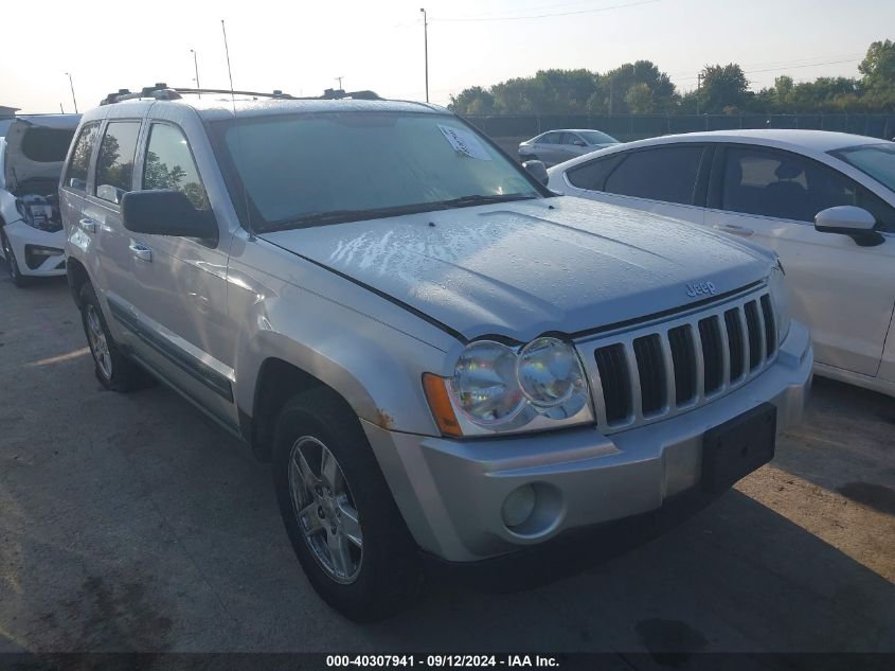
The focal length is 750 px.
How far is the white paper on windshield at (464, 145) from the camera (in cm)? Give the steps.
Edges: (438, 124), (490, 159)
Physical size ≈ 33.8 cm
Size in the image = sqrt((490 - 438)^2 + (159 - 124)^2) = 63 px
Depth = focal length * physical size / size in the image = 750 * 33.8 / 63 = 402.4 cm
